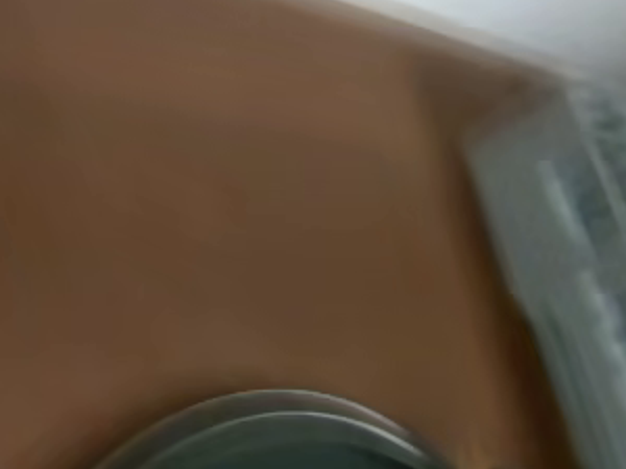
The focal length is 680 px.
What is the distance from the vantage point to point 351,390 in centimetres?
44.0

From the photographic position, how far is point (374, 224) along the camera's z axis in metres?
0.524

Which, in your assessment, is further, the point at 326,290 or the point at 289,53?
the point at 289,53

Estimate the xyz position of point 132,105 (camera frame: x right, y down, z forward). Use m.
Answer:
(-0.118, -0.084, 0.437)

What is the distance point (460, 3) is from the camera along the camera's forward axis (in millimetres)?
639

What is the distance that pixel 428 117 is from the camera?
63.1cm

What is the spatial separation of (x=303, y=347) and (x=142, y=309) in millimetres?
110

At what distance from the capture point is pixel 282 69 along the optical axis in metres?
0.539

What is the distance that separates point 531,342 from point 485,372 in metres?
0.070

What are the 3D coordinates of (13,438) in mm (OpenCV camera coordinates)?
(-143, 97, 305)

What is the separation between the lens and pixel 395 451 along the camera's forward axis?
43.3cm

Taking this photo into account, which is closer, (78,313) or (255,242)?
(78,313)

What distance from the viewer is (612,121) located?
2.004 ft

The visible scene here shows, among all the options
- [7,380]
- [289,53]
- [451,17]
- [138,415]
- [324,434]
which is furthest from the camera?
[451,17]

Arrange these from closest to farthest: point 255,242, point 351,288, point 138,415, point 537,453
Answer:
1. point 138,415
2. point 255,242
3. point 351,288
4. point 537,453

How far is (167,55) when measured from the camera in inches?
18.71

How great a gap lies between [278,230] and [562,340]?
25.9cm

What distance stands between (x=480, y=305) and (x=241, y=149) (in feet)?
0.761

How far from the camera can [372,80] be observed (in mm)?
603

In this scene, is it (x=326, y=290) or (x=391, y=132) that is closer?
(x=326, y=290)

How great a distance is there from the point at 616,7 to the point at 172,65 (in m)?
0.462

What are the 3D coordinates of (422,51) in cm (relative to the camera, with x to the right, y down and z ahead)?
(10.3, -17.5, 67.1)

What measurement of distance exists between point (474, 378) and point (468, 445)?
5.5 cm
